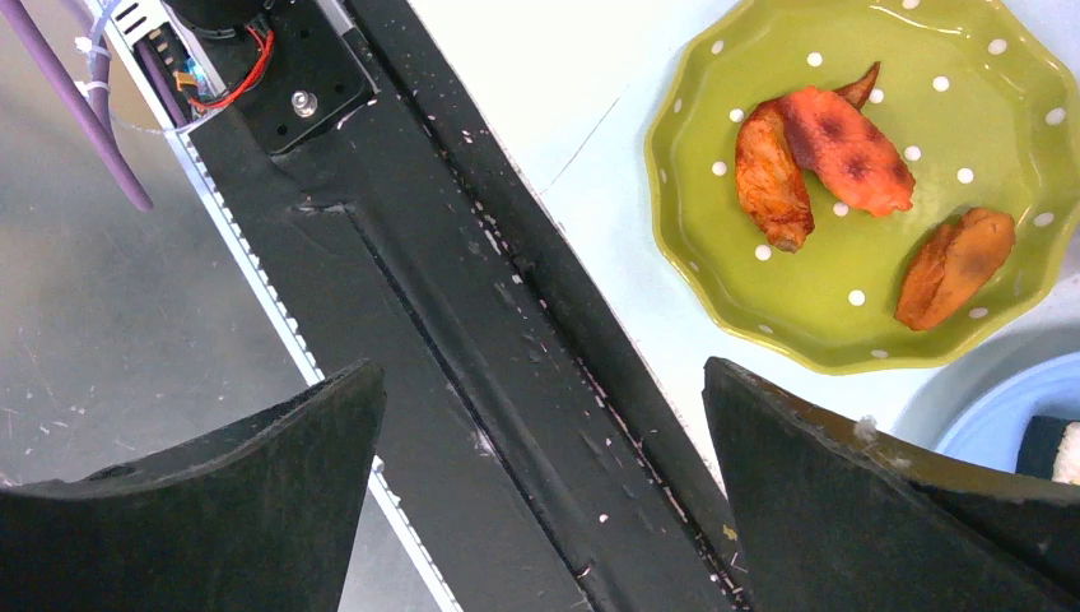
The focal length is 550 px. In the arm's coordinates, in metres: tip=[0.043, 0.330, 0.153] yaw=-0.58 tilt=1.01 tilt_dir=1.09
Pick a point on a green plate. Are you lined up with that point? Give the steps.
Green plate: pixel (815, 293)
Spot straight below the gripper: (585, 371)
Gap right in the picture ≈ 0.113 m
Gap up in the picture ≈ 0.037 m
Picture right, in the arm's axes = (cos(yaw), sin(yaw)) = (cos(-0.58), sin(-0.58)) = (0.836, -0.548)
Picture up, in the arm's axes = (-sin(yaw), cos(yaw)) = (0.548, 0.836)
Move = gap right · picture right + gap up · picture up = 0.113 · (0.836, -0.548) + 0.037 · (0.548, 0.836) = (0.115, -0.031) m
New position = tip + move = (0.043, 0.330) + (0.115, -0.031) = (0.158, 0.299) m
Length of the move = √(0.115² + (-0.031)²) = 0.119 m
Lined up (within 0.02 m)? 0.119 ≥ 0.02, so no
